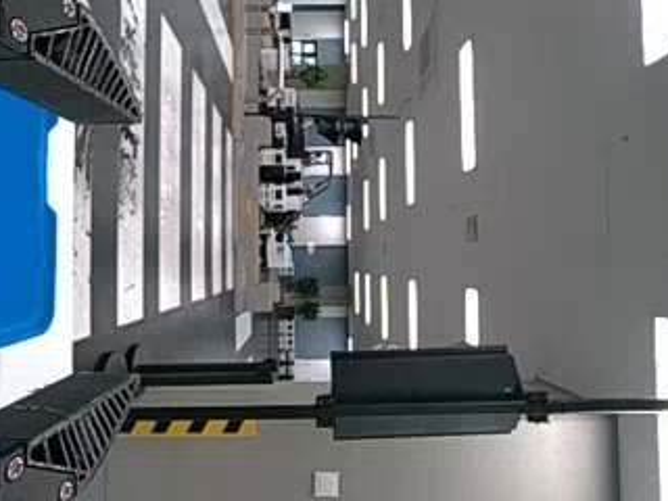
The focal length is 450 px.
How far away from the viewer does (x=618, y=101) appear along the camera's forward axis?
240.4 cm

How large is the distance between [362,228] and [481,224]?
21.517 feet

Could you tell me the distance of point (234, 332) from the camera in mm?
6346

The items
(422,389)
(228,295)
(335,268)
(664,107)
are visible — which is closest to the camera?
(422,389)

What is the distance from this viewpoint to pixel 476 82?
4.184 meters

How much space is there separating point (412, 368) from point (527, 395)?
1.383 ft

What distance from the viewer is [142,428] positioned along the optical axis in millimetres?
2257

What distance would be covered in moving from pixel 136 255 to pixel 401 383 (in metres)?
1.856

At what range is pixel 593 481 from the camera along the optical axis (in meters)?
2.420

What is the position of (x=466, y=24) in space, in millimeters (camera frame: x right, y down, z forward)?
(1256, -2169, 4373)

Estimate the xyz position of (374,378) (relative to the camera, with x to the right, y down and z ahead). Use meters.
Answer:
(0.151, 0.489, 1.736)

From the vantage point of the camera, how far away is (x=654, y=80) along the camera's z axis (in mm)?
2166

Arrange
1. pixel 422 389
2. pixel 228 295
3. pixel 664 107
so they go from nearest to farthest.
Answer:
pixel 422 389 < pixel 664 107 < pixel 228 295

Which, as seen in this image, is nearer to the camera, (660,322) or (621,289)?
(660,322)

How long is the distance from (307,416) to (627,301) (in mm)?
1771

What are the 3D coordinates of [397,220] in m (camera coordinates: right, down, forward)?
(1.029, -0.501, 7.544)

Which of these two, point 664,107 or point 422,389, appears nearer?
point 422,389

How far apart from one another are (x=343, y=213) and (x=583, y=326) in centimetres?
847.8

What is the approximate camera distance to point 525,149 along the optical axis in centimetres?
336.8

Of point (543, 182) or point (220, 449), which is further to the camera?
point (543, 182)

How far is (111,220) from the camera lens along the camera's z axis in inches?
93.61

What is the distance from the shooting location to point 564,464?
2.416 m

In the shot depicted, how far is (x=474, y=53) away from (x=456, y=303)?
2.465 meters
